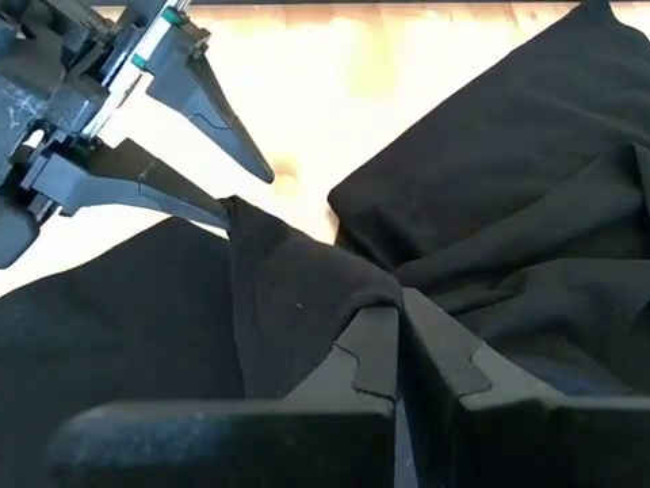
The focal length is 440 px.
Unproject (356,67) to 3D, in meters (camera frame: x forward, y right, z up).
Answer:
(0.399, 0.029, 0.160)

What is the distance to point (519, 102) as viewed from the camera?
372 mm

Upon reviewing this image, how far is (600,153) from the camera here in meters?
0.35

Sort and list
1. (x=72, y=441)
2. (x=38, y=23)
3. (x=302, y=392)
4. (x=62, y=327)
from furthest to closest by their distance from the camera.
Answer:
(x=62, y=327) > (x=38, y=23) > (x=302, y=392) > (x=72, y=441)

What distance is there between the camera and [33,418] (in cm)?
25.9

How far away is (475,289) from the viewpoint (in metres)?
0.27

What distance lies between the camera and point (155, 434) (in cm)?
3.6

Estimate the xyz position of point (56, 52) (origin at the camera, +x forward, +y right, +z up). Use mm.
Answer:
(154, -90, 65)

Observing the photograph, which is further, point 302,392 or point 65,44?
point 65,44

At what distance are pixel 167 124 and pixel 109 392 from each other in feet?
0.69

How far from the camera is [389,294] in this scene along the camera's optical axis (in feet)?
0.33

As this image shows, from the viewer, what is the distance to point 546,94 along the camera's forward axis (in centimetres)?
37.6

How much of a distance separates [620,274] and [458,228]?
0.11m

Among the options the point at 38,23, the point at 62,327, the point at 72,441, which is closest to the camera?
the point at 72,441

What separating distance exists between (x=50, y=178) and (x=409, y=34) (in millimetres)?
346

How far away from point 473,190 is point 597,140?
125 millimetres

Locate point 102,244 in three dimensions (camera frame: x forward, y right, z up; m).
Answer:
(0.314, -0.153, 0.000)

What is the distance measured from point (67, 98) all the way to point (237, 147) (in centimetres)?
7.1

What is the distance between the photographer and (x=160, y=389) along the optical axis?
0.861 ft

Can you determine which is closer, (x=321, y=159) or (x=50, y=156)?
(x=50, y=156)

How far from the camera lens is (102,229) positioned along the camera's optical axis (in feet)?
1.05

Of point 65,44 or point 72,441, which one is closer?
point 72,441

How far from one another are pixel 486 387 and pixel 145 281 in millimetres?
274
